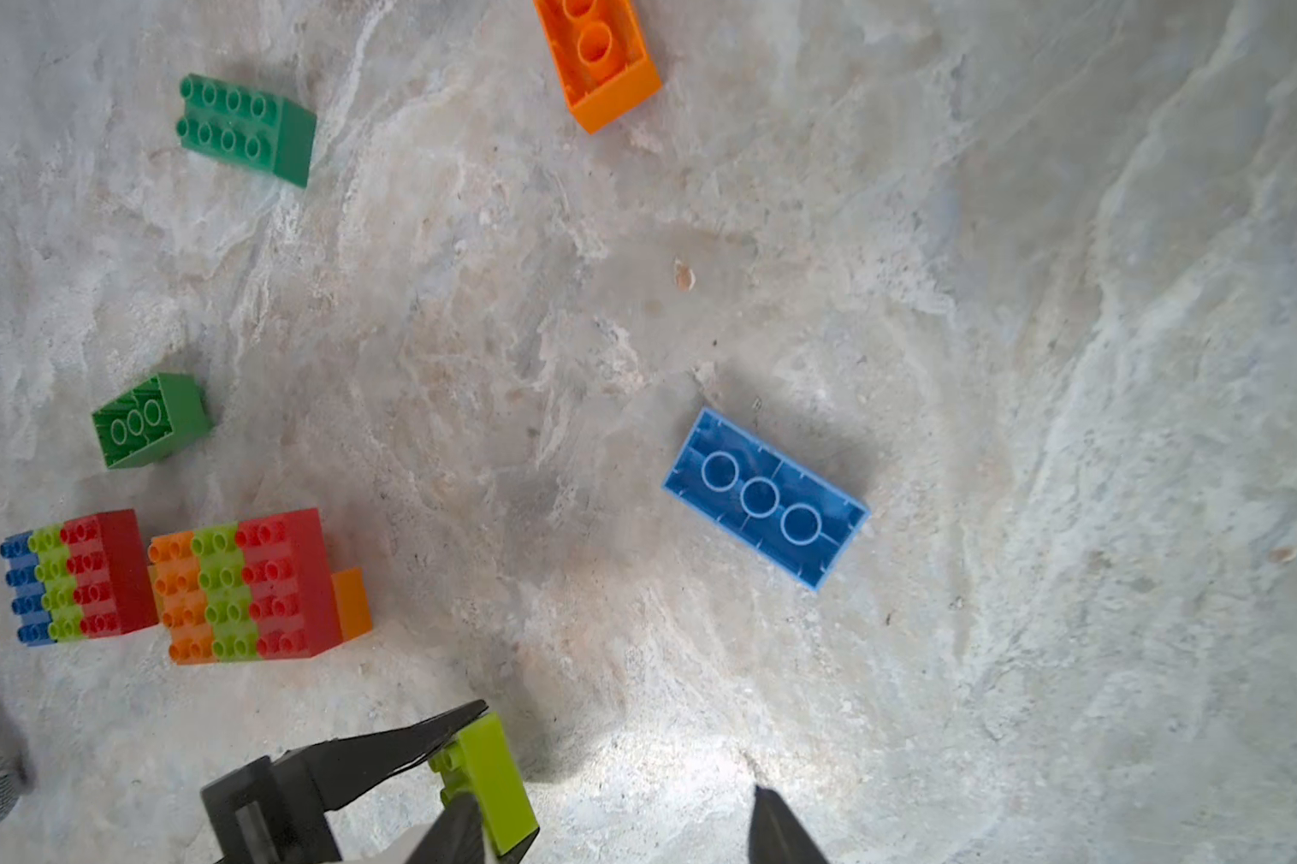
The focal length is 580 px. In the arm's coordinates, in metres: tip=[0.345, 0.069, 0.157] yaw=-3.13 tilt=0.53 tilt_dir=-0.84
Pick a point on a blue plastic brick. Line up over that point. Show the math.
Blue plastic brick: pixel (767, 497)
Where the gripper would land: (742, 596)
Gap right in the picture ≈ 0.010 m
Gap up in the picture ≈ 0.040 m
Picture right, in the arm's axes = (cos(yaw), sin(yaw)) = (cos(-3.13), sin(-3.13)) = (-1.000, -0.012)
Picture up, in the arm's axes = (-sin(yaw), cos(yaw)) = (0.012, -1.000)
Move = gap right × picture right + gap up × picture up = 0.010 × (-1.000, -0.012) + 0.040 × (0.012, -1.000) = (-0.010, -0.040) m
Goal = tip + move = (0.345, 0.069) + (-0.010, -0.040) = (0.335, 0.029) m
Length of the move = √((-0.010)² + (-0.040)²) = 0.041 m
Lined up already (within 0.02 m)? 0.041 ≥ 0.02, so no
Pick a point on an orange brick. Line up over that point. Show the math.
Orange brick: pixel (593, 37)
Where the gripper would land: (742, 596)
Gap right in the picture ≈ -0.056 m
Gap up in the picture ≈ 0.197 m
Picture right, in the arm's axes = (cos(yaw), sin(yaw)) = (cos(-3.13), sin(-3.13)) = (-1.000, -0.012)
Picture up, in the arm's axes = (-sin(yaw), cos(yaw)) = (0.012, -1.000)
Move = gap right × picture right + gap up × picture up = -0.056 × (-1.000, -0.012) + 0.197 × (0.012, -1.000) = (0.058, -0.196) m
Goal = tip + move = (0.345, 0.069) + (0.058, -0.196) = (0.403, -0.127) m
Length of the move = √(0.058² + (-0.196)²) = 0.204 m
Lined up already (within 0.02 m)? 0.204 ≥ 0.02, so no
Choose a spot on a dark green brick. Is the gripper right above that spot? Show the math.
Dark green brick: pixel (245, 127)
Where the gripper would land: (742, 596)
Gap right in the picture ≈ -0.238 m
Gap up in the picture ≈ 0.198 m
Picture right, in the arm's axes = (cos(yaw), sin(yaw)) = (cos(-3.13), sin(-3.13)) = (-1.000, -0.012)
Picture up, in the arm's axes = (-sin(yaw), cos(yaw)) = (0.012, -1.000)
Move = gap right × picture right + gap up × picture up = -0.238 × (-1.000, -0.012) + 0.198 × (0.012, -1.000) = (0.240, -0.195) m
Goal = tip + move = (0.345, 0.069) + (0.240, -0.195) = (0.585, -0.126) m
Length of the move = √(0.240² + (-0.195)²) = 0.309 m
Lined up (within 0.02 m)? 0.309 ≥ 0.02, so no
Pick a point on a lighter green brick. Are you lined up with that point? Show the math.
Lighter green brick: pixel (149, 419)
Where the gripper would land: (742, 596)
Gap right in the picture ≈ -0.322 m
Gap up in the picture ≈ 0.067 m
Picture right, in the arm's axes = (cos(yaw), sin(yaw)) = (cos(-3.13), sin(-3.13)) = (-1.000, -0.012)
Picture up, in the arm's axes = (-sin(yaw), cos(yaw)) = (0.012, -1.000)
Move = gap right × picture right + gap up × picture up = -0.322 × (-1.000, -0.012) + 0.067 × (0.012, -1.000) = (0.323, -0.063) m
Goal = tip + move = (0.345, 0.069) + (0.323, -0.063) = (0.668, 0.006) m
Length of the move = √(0.323² + (-0.063)²) = 0.329 m
Lined up (within 0.02 m)? 0.329 ≥ 0.02, so no
